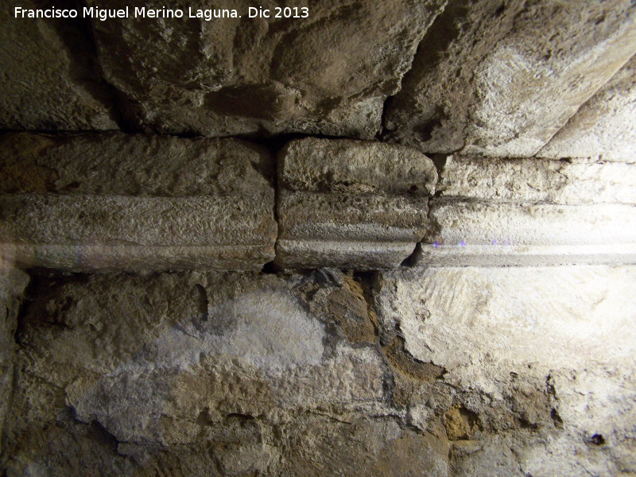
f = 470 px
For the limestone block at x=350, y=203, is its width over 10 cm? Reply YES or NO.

YES

